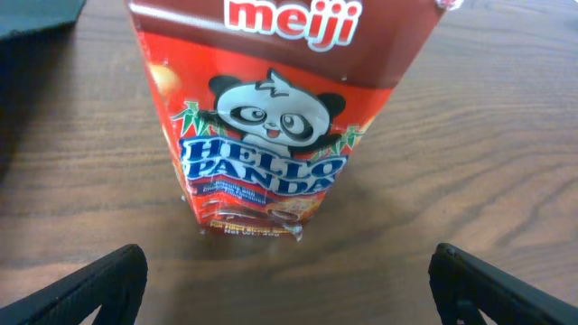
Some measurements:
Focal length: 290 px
depth at point (150, 202) (centimetres): 17
3D dist point (441, 50) to point (218, 150) (centimetres): 29
straight-line distance point (150, 202) to point (460, 164) (centimetres): 21
